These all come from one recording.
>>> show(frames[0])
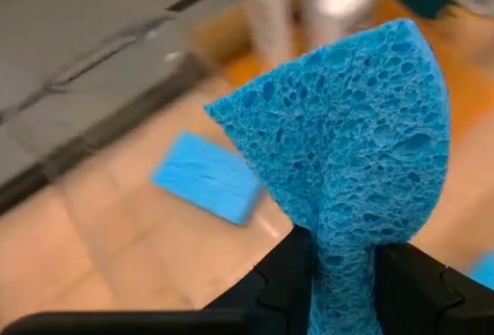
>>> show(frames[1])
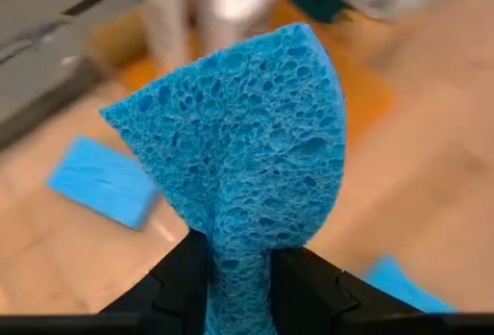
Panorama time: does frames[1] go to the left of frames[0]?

No

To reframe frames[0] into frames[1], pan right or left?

Right

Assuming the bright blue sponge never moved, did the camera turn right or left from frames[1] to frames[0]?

Left

